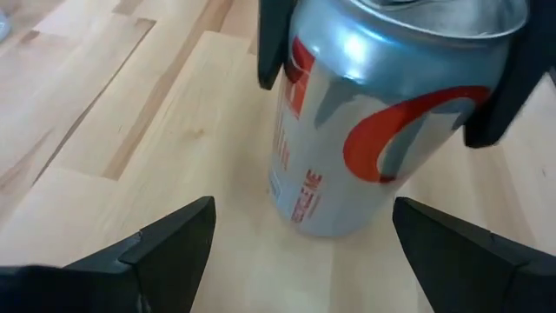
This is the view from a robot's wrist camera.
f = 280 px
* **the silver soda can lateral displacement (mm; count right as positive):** +20
